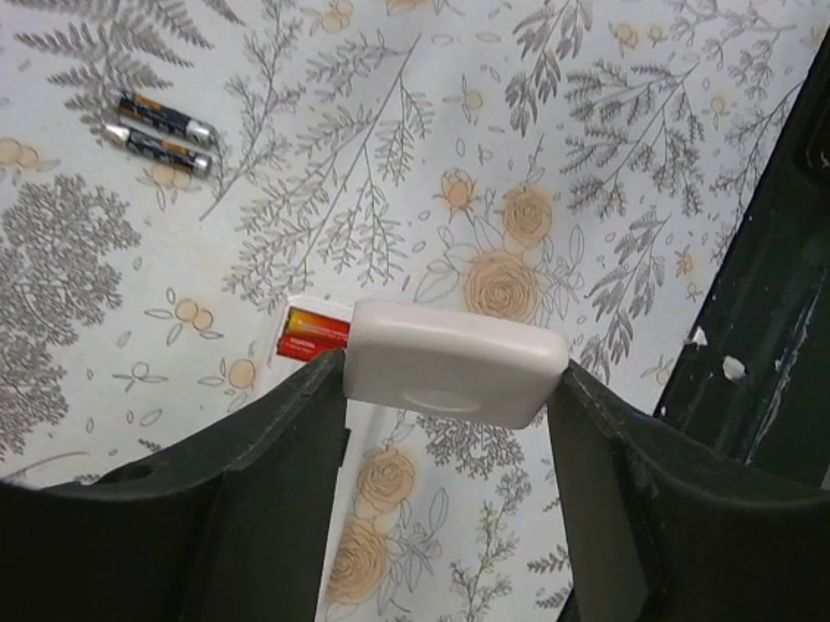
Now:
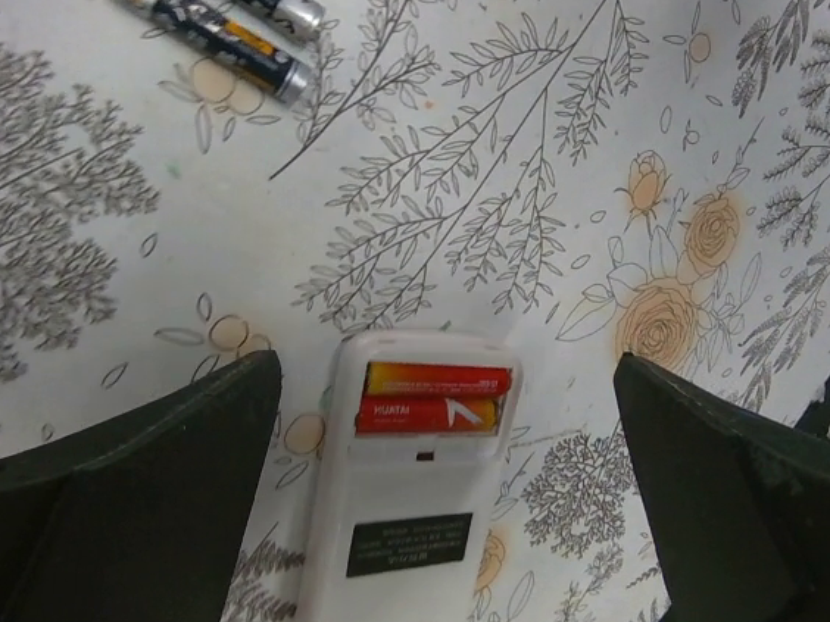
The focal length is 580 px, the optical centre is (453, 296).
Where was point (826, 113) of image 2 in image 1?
[601, 122]
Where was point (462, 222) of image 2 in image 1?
[324, 230]
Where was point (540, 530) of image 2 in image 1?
[441, 452]
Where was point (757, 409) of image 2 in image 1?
[626, 350]
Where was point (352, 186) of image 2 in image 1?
[249, 217]
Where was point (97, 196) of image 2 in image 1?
[110, 240]
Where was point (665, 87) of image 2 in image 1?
[453, 128]
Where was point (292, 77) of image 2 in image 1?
[196, 161]
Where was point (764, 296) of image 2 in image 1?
[596, 257]
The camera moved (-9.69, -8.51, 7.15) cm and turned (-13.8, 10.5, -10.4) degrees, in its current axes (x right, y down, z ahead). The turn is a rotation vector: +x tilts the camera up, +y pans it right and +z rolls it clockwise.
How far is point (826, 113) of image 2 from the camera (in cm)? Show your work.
Same point in image 1: (601, 122)
Lens distortion: small
Without the rotation = (601, 122) rotated by (13.8, -10.5, 10.4) degrees = (545, -12)
Shift in x = 545 - 826 = -281 px
Pixels from centre = 545 - 453 = 92 px
Depth = (focal length · move right - pixels from centre · move ahead) / shift = (580 · (-9.69) - 92 · 7.15) / (-281) = (-5620.2 - 657.8) / (-281) = -6278 / (-281) = 22.3 cm
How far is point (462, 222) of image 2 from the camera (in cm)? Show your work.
Same point in image 1: (324, 230)
Lens distortion: small
Without the rotation = (324, 230) rotated by (13.8, -10.5, 10.4) degrees = (223, 37)
Shift in x = 223 - 462 = -239 px
Pixels from centre = 223 - 453 = -230 px
Depth = (focal length · move right - pixels from centre · move ahead) / shift = (580 · (-9.69) - (-230) · 7.15) / (-239) = (-5620.2 - (-1644.5)) / (-239) = -3975.7 / (-239) = 16.6 cm
